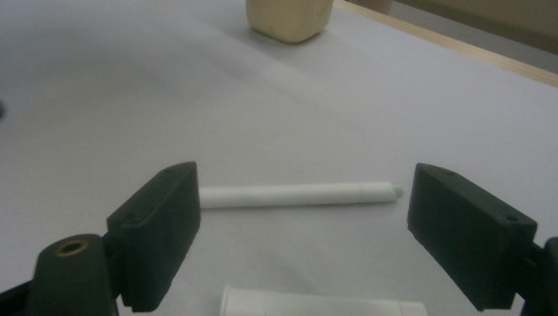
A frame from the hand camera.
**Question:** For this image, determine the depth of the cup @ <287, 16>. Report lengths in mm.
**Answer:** I'd estimate 304 millimeters.

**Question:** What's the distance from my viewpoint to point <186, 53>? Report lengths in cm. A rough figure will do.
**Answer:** About 30 centimeters from the camera.

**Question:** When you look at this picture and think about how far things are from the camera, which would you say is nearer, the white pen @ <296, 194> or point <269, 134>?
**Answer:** The white pen @ <296, 194> is nearer the lens.

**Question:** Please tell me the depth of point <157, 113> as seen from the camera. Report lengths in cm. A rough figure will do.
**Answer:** About 23 centimeters.

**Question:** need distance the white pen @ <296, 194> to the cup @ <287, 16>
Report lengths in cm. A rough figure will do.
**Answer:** About 21 centimeters apart.

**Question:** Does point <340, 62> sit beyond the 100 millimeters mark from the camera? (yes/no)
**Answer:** yes

